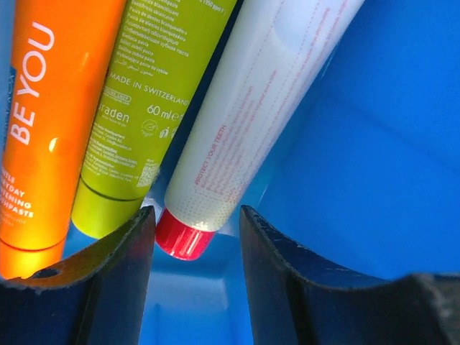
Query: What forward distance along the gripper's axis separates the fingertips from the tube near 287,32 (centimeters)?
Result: 1.9 centimeters
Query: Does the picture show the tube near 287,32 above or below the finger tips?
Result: above
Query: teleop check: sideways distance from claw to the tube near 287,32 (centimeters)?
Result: right by 3.1 centimeters
